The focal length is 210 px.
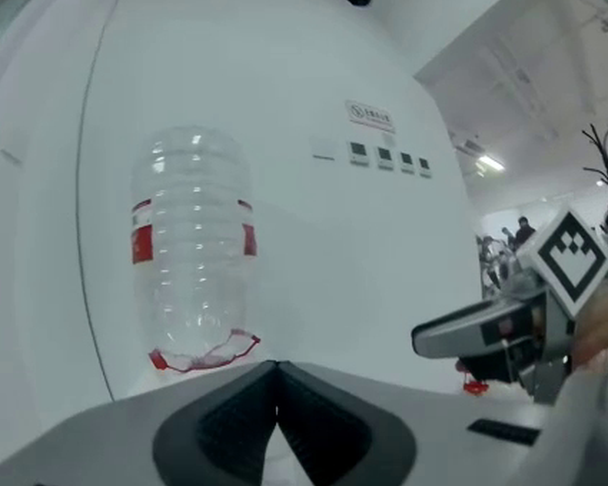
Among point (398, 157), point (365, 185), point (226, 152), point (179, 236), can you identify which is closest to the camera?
point (179, 236)

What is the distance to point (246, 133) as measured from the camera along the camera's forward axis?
63.7 cm

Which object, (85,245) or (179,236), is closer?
(179,236)

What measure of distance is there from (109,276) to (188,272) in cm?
32.7

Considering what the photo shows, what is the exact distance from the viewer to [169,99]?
1.787 feet

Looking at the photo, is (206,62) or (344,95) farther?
(344,95)

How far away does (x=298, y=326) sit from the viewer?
607 millimetres

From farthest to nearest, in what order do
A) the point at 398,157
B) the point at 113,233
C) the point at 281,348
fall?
the point at 398,157, the point at 281,348, the point at 113,233

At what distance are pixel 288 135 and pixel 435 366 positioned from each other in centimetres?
113.1

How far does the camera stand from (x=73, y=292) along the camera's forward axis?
357 mm

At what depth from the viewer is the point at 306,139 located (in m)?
0.727

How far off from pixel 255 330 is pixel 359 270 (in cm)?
39.2

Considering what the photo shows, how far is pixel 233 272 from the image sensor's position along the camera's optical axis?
0.346 metres

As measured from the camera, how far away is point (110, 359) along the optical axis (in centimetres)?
37.1

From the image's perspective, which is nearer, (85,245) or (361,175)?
(85,245)

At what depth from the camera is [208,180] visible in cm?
32.5

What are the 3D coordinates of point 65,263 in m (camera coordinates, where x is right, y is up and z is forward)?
(-0.612, -0.044, 0.356)

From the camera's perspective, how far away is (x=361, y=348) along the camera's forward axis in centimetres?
68.7

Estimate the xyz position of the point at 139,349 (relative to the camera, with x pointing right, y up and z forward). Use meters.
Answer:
(-0.408, -0.270, 0.409)

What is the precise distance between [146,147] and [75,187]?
1.151ft

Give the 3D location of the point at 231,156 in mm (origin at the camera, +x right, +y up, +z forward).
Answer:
(-131, 163, 372)

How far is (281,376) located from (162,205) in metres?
0.316

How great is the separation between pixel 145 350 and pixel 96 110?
74.9 cm
